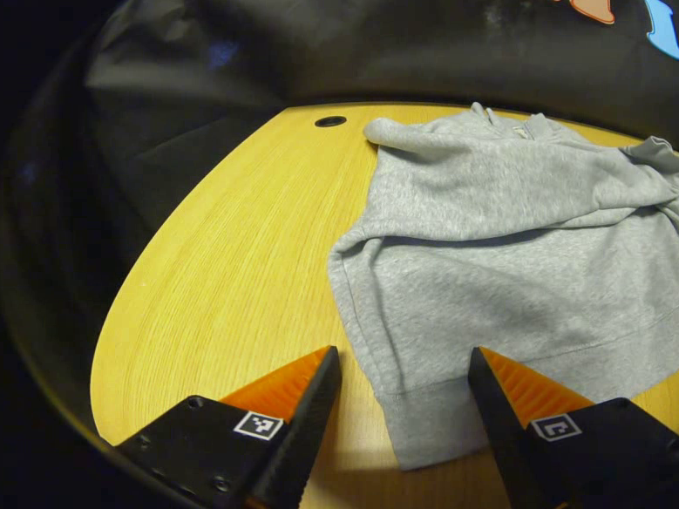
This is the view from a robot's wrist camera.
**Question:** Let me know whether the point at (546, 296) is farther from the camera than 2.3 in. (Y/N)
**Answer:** Y

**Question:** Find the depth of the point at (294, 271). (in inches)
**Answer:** 8

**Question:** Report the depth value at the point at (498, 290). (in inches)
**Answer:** 6

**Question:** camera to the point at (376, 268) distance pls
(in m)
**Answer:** 0.19

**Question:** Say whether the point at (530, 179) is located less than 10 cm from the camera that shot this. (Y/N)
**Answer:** N

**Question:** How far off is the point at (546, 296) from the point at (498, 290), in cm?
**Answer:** 3

